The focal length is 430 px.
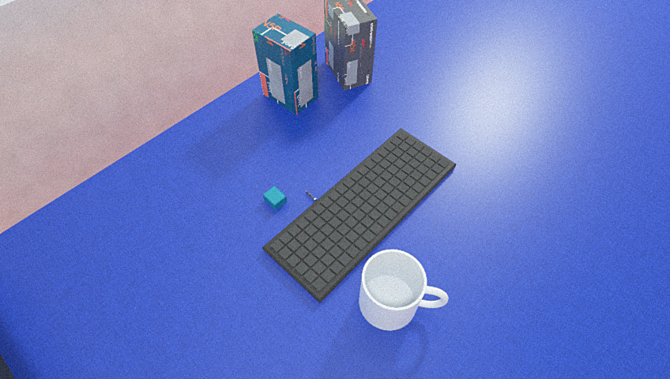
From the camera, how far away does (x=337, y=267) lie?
66.6cm

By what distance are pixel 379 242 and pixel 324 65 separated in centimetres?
45.7

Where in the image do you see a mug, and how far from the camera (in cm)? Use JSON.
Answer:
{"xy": [394, 290], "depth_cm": 65.8}

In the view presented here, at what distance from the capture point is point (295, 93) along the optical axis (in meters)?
0.83

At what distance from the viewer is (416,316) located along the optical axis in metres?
0.64

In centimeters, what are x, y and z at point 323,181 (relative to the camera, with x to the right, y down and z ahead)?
(-2.1, -1.5, 78.0)

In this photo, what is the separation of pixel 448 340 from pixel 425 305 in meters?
0.06

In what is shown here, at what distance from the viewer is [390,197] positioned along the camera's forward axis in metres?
0.74

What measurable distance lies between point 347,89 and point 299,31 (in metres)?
0.18

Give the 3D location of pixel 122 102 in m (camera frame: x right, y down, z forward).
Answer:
(-0.554, -0.227, 1.116)

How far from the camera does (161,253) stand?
27.44 inches

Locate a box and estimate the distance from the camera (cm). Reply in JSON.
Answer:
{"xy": [349, 41], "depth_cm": 81.8}

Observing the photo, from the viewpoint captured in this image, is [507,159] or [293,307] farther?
[507,159]

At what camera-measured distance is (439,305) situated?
0.61m

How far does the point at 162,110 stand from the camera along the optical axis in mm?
1227

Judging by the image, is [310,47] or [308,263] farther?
[310,47]

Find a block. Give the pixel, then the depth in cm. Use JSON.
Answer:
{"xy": [275, 197], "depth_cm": 73.6}

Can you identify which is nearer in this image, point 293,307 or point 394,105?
point 293,307

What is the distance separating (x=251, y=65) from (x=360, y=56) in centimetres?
63.1

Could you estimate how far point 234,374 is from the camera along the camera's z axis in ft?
1.94
